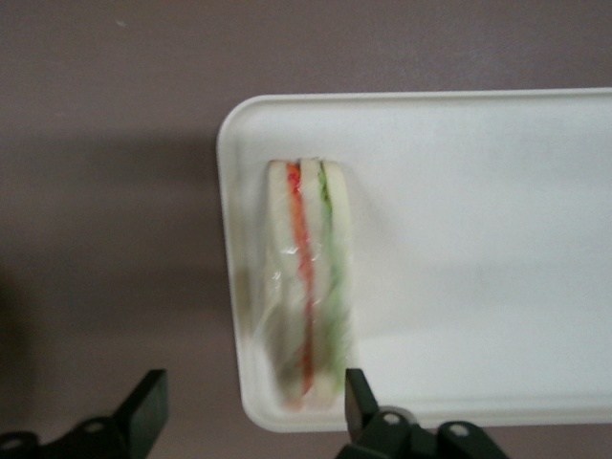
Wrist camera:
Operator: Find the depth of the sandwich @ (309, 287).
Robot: 24.7 cm
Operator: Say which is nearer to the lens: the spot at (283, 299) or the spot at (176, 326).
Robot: the spot at (283, 299)
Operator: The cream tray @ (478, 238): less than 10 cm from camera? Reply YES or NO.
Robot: NO
